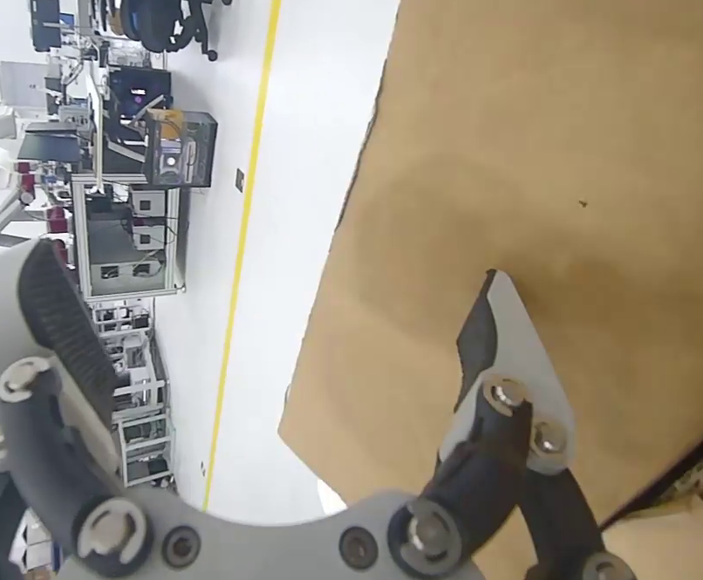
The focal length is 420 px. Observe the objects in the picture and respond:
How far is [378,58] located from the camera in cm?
130.3

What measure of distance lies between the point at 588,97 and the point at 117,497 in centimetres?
13.6

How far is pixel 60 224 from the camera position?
130.08 inches

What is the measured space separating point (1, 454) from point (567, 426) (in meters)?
0.111

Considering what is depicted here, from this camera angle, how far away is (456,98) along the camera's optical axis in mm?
127

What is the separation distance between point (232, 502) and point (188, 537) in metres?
3.408

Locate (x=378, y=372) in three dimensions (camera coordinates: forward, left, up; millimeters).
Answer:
(178, -11, -34)

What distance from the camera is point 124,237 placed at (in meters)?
3.261

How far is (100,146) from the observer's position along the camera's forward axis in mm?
2358

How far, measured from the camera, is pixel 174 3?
215.7cm

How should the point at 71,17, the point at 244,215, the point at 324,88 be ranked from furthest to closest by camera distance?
the point at 71,17
the point at 244,215
the point at 324,88

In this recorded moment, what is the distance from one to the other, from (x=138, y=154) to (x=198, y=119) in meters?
0.550

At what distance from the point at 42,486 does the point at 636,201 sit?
0.467 ft

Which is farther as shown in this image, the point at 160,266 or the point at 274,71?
the point at 160,266

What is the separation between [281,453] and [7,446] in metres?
2.338

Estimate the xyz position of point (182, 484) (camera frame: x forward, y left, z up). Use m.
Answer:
(4.413, 1.815, -2.127)

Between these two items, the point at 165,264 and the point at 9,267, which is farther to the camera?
the point at 165,264

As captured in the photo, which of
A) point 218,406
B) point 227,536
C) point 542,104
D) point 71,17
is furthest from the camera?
point 71,17

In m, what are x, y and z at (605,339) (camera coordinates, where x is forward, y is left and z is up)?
(0.121, -0.066, -0.013)

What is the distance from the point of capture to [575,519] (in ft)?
0.276

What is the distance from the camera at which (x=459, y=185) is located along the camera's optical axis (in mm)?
137

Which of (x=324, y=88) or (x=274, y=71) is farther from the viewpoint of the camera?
(x=274, y=71)

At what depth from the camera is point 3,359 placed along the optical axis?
0.075m
